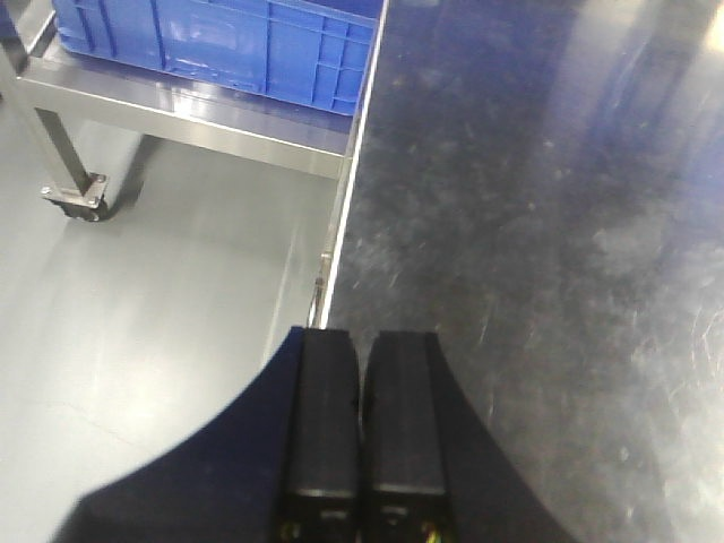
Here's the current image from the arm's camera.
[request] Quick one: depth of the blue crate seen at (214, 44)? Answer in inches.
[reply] roughly 28.7 in
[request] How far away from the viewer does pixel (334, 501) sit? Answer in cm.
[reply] roughly 7.8 cm
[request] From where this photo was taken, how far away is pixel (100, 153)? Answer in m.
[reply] roughly 1.182 m
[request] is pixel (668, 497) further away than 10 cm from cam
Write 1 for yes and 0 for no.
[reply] 1
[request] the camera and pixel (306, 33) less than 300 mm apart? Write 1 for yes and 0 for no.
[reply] 0
